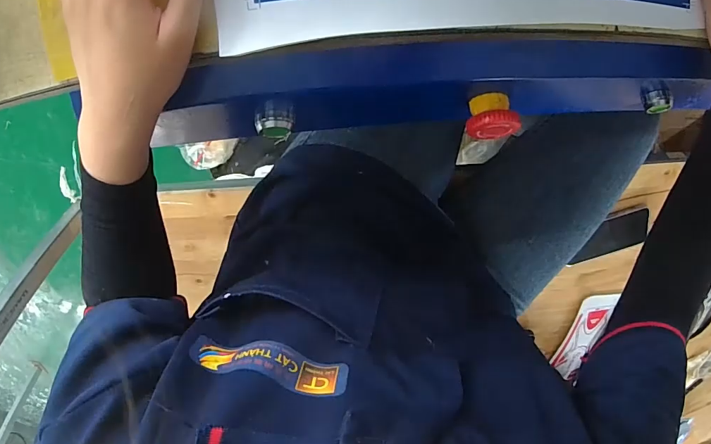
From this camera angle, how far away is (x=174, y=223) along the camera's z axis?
24.27 inches

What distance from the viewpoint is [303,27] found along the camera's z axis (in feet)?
0.686

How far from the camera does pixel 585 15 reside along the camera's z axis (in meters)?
0.203

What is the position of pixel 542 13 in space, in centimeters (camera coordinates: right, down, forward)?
(10.4, -11.3, 20.4)

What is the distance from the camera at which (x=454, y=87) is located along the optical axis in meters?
0.297

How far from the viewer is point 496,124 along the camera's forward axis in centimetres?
28.8

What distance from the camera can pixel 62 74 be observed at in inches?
8.75

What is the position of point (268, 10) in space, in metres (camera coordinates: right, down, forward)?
(-0.047, -0.111, 0.205)

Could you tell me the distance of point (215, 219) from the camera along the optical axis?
614 mm

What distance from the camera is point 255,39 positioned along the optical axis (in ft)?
0.696

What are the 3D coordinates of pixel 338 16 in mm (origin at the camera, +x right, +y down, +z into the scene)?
(-9, -106, 207)

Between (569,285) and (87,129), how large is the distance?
2.446 feet

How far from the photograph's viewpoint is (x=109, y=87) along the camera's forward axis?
0.194m
